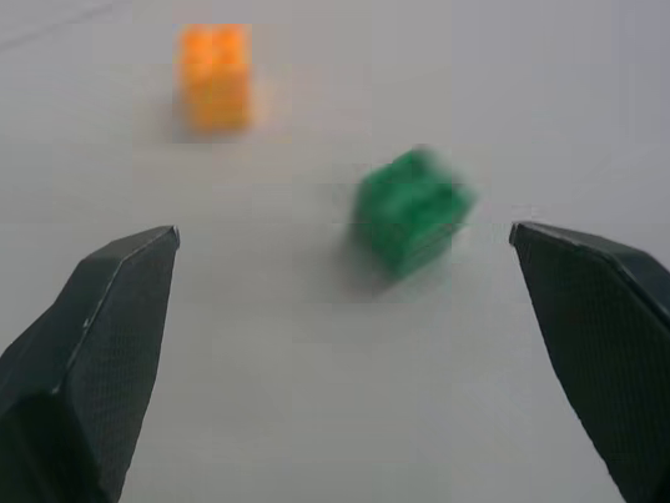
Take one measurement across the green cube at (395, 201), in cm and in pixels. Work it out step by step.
True size ≈ 4.0 cm
Edge pixels: (368, 174), (444, 250)
Size in the image = √((444 − 368)² + (250 − 174)²) = 107 px
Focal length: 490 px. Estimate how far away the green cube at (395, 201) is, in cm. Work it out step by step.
Distance = focal length × true size / size in the image = 490 × 4.0 / 107 = 18.3 cm
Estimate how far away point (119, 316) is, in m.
0.070
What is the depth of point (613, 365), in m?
0.070
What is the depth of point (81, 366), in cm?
5.9
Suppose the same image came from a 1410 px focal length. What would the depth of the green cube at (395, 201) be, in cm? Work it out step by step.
Distance = focal length × true size / size in the image = 1410 × 4.0 / 107 = 52.7 cm
